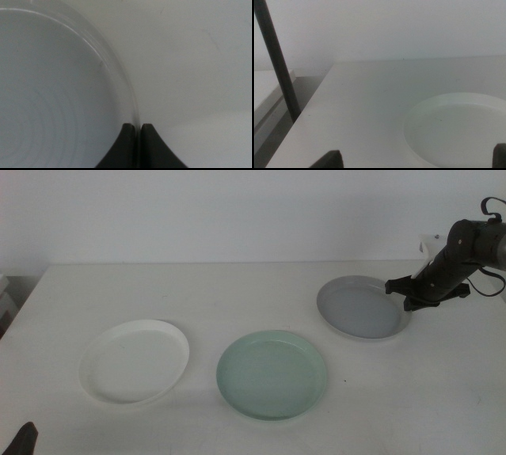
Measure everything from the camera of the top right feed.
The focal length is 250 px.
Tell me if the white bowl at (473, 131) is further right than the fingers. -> yes
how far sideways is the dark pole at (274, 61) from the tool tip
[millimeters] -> 214 millimeters to the left
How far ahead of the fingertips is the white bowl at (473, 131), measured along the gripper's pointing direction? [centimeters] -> approx. 23.9 centimeters
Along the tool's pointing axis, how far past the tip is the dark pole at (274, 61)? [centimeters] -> approx. 28.6 centimeters
